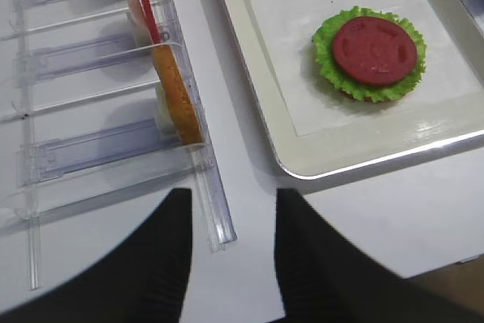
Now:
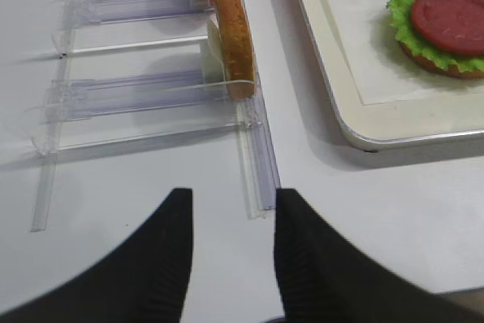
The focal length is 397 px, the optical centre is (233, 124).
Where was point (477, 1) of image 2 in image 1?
[388, 30]
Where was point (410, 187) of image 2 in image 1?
[338, 207]
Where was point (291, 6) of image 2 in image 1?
[230, 39]
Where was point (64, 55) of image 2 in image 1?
[26, 116]
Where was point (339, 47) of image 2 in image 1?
[274, 81]
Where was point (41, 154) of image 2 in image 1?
[23, 219]
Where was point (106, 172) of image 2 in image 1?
[86, 228]
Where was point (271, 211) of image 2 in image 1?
[230, 243]
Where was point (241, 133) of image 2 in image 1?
[198, 175]
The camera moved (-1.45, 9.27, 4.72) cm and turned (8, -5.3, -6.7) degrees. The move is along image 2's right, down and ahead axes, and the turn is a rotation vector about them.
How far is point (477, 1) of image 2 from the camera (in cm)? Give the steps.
In image 1: (388, 30)
Lens distortion: small
Without the rotation = (388, 30) rotated by (-8, 5.3, 6.7) degrees = (435, 105)
Disparity in y = 105 - 1 = 104 px
Pixels from centre = 105 - 124 = -19 px
Depth = (focal length · move down - pixels from centre · move ahead) / disparity = (397 · 9.27 - (-19) · 4.72) / 104 = (3680.19 - (-89.68)) / 104 = 3769.87 / 104 = 36.2 cm
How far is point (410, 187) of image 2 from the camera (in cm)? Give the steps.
In image 1: (338, 207)
Lens distortion: small
Without the rotation = (338, 207) rotated by (-8, 5.3, 6.7) degrees = (369, 285)
Disparity in y = 285 - 187 = 98 px
Pixels from centre = 285 - 124 = 161 px
Depth = (focal length · move down - pixels from centre · move ahead) / disparity = (397 · 9.27 - 161 · 4.72) / 98 = (3680.19 - 759.92) / 98 = 2920.27 / 98 = 29.8 cm
